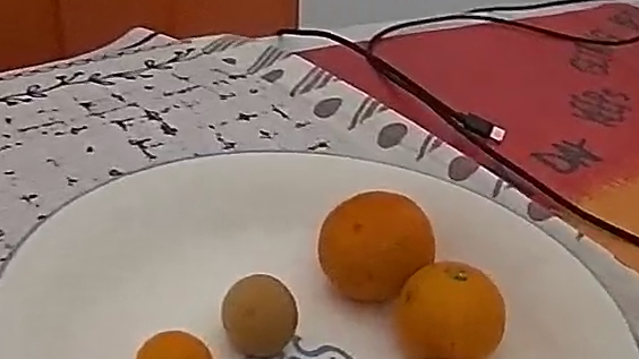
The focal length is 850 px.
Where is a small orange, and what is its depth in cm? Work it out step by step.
Pixel: (451, 310)
Edges: (396, 310), (505, 315)
Size in the image = sqrt((505 - 396)**2 + (315 - 310)**2) = 109 px
Real size ~ 3.7 cm
Depth = focal length * real size / size in the image = 850 * 3.7 / 109 = 28.9 cm
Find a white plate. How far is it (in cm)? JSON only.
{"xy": [142, 254], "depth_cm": 29.9}
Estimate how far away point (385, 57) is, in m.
0.566
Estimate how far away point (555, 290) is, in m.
0.280
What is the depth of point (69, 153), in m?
0.392
